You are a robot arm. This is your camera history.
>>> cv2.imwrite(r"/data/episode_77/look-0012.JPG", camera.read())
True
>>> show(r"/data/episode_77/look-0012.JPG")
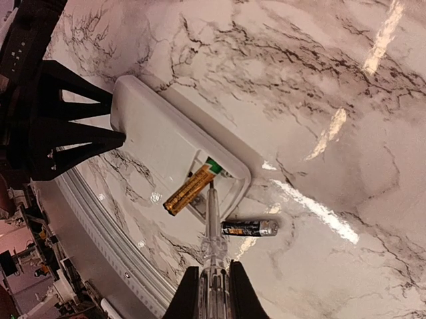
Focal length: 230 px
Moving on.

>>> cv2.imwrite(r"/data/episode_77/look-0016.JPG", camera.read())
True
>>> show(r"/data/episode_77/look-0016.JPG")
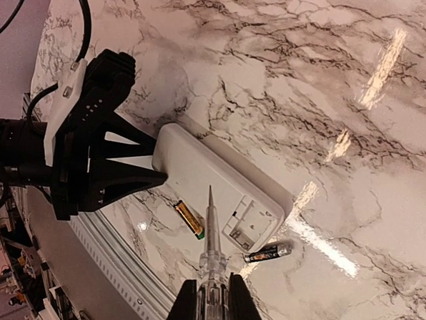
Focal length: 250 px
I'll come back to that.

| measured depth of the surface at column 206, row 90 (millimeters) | 211 |
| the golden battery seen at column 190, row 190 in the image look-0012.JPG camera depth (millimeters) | 132 |
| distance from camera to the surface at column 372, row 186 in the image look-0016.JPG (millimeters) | 147 |
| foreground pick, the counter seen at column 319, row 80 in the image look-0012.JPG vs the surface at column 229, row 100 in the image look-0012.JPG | counter seen at column 319, row 80 in the image look-0012.JPG |
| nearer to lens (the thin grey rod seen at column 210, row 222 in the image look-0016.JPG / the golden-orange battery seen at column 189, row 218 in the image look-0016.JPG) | thin grey rod |
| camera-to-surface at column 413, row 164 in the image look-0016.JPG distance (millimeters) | 129 |
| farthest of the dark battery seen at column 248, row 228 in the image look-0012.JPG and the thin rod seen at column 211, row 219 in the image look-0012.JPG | dark battery |
